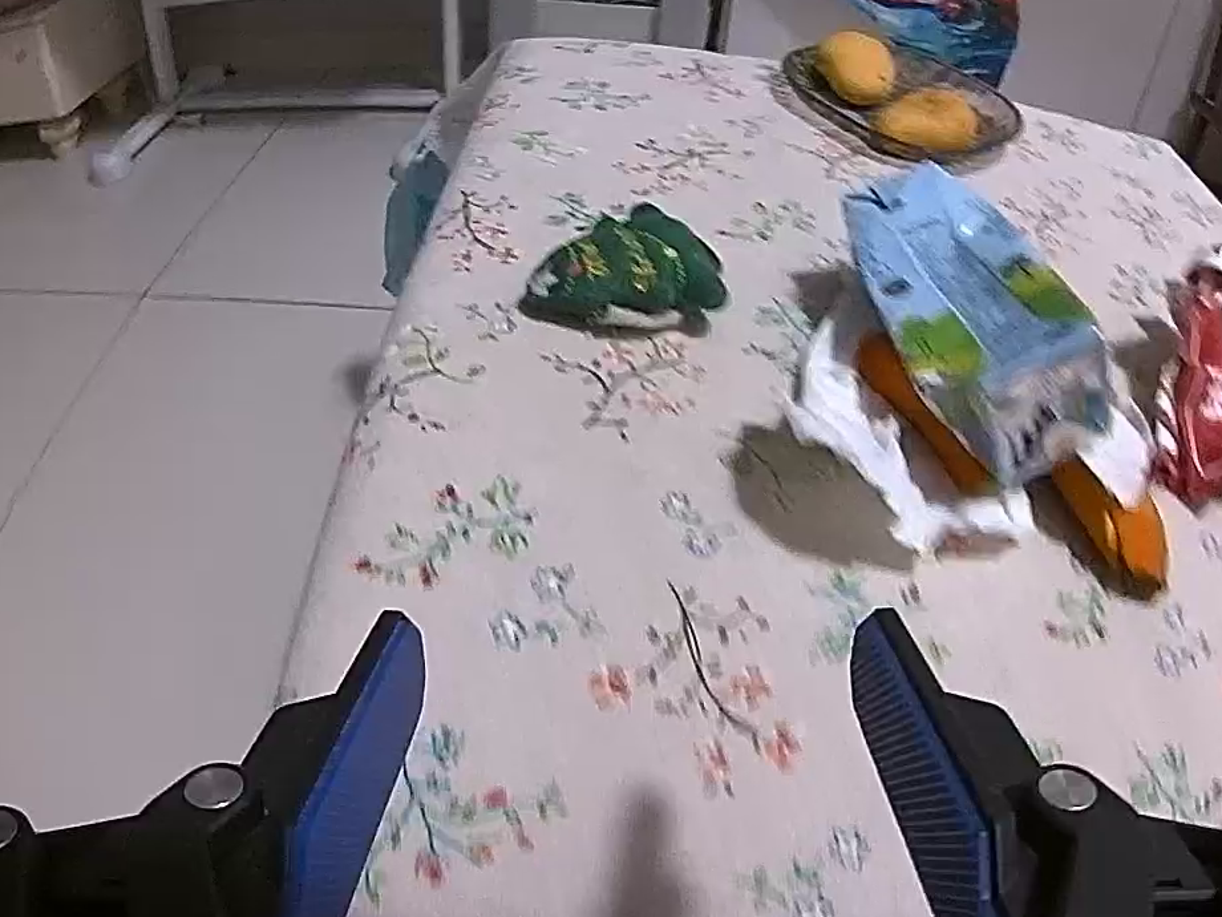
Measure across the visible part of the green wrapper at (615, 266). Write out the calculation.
True size ≈ 6.7 cm
Edges: (538, 266), (721, 266)
Size in the image = 721 − 538 = 183 px
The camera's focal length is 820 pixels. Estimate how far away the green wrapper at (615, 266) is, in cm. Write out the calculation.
Depth = focal length × true size / size in the image = 820 × 6.7 / 183 = 30.0 cm
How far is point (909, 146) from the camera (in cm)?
41.6
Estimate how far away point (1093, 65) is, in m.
1.190
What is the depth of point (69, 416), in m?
0.802
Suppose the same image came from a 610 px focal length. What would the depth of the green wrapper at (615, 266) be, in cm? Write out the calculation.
Depth = focal length × true size / size in the image = 610 × 6.7 / 183 = 22.3 cm
